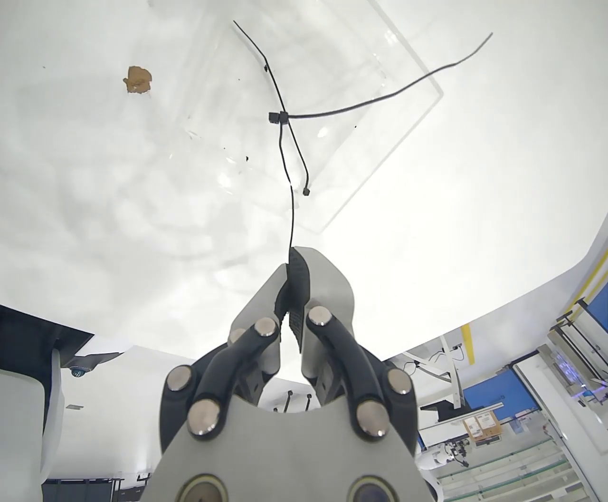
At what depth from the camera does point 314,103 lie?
142 mm

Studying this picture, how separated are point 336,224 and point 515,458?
5904 mm

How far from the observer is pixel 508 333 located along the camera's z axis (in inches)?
105.80

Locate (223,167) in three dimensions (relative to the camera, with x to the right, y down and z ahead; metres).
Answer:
(-0.050, -0.054, 0.157)

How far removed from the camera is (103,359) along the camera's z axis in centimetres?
67.9

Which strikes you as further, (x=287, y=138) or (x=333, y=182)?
(x=333, y=182)

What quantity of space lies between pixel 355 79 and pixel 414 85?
43mm

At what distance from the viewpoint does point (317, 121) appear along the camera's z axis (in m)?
0.15

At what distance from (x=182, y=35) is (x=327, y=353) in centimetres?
15.6

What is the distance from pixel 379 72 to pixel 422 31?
0.03 m

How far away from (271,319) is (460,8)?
201 mm

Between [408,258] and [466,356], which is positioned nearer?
[408,258]

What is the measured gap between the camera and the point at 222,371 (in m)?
0.07

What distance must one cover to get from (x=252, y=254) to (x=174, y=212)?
7.3 cm

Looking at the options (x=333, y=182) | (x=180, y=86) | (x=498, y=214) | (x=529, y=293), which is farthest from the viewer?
(x=529, y=293)

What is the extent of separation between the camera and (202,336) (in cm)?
28.3

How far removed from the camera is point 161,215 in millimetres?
169

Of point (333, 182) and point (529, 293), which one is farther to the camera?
point (529, 293)

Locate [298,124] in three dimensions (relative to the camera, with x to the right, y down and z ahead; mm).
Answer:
(1, -79, 149)

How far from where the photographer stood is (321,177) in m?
0.18

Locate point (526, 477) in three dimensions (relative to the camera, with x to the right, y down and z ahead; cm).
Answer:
(366.7, 363.8, 317.6)

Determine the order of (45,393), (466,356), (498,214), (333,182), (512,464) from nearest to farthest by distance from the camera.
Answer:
(333,182)
(498,214)
(45,393)
(466,356)
(512,464)

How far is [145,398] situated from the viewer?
72.30 inches
